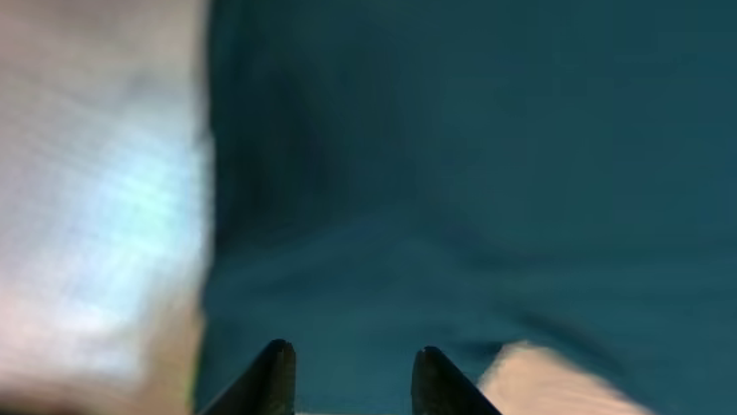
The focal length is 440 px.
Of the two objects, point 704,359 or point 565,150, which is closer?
point 565,150

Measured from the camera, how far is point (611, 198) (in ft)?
0.713

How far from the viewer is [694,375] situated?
306mm

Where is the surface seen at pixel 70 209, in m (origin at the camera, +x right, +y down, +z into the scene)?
(-0.126, 0.001, 0.179)

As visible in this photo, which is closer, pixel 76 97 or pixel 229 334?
pixel 76 97

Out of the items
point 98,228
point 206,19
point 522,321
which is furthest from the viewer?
point 522,321

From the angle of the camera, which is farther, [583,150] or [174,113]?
[583,150]

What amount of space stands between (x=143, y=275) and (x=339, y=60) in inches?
5.24

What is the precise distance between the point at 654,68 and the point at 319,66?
0.465ft

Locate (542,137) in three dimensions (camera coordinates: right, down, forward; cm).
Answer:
(7.7, -3.1, 19.4)

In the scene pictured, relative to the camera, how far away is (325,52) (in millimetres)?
163

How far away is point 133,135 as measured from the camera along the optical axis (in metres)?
0.168

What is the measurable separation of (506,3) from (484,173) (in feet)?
0.232

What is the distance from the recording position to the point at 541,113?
0.618ft

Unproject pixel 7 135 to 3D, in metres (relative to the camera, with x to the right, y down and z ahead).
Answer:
(-0.138, -0.027, 0.161)

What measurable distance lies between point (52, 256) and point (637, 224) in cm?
28.3

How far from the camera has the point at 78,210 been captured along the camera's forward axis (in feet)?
0.590

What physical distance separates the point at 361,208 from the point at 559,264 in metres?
0.115

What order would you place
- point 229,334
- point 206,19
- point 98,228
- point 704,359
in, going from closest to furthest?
point 206,19, point 98,228, point 229,334, point 704,359

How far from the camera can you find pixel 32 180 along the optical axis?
0.560ft

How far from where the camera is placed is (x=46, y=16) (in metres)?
0.144

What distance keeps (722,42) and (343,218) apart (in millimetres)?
178

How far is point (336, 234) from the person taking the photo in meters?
0.205
